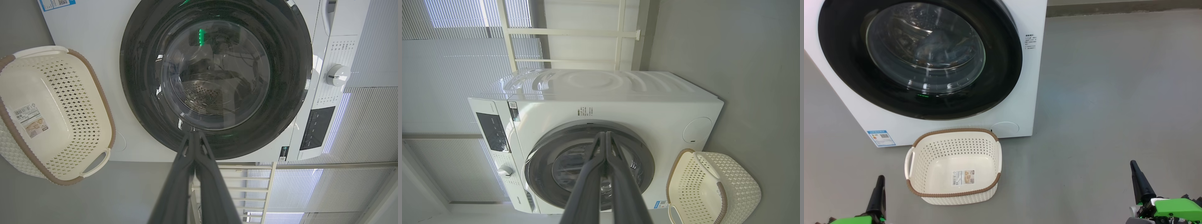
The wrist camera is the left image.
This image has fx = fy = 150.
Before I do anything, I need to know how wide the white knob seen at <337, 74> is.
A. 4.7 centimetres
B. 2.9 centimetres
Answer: A.
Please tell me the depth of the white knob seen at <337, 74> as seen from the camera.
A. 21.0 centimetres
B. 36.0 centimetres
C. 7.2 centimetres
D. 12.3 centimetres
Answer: B.
